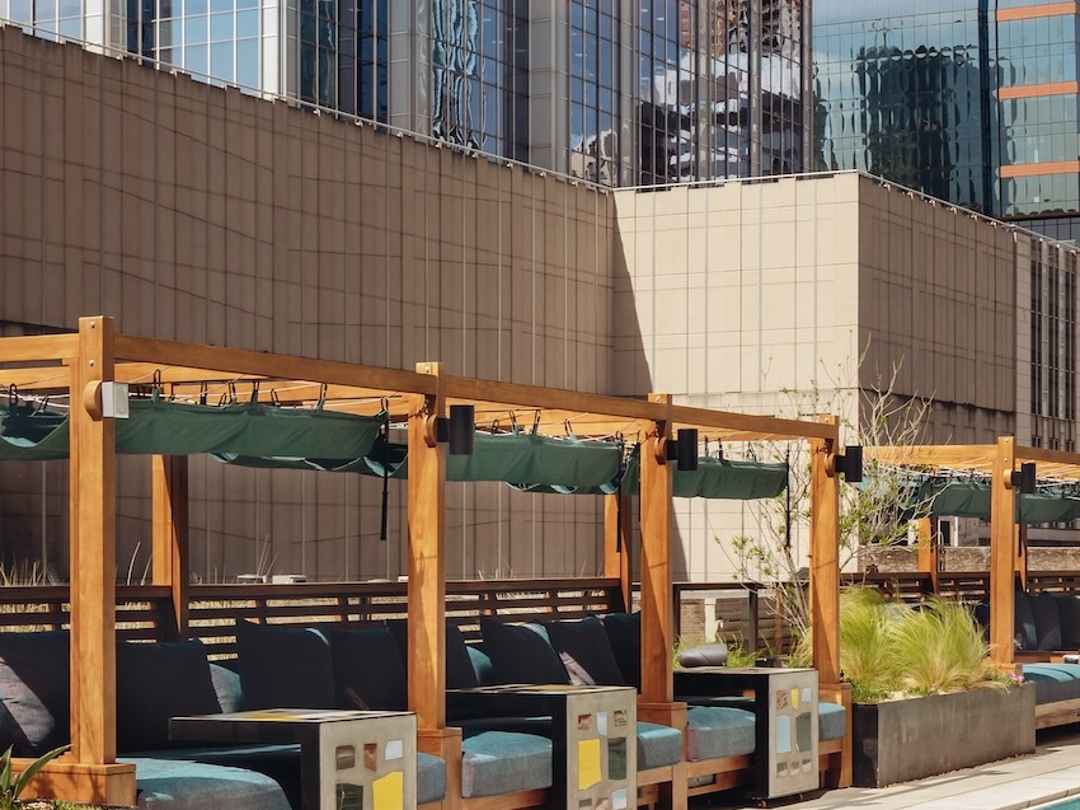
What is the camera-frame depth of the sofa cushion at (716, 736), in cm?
1050.8
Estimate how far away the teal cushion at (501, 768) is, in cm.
887.5
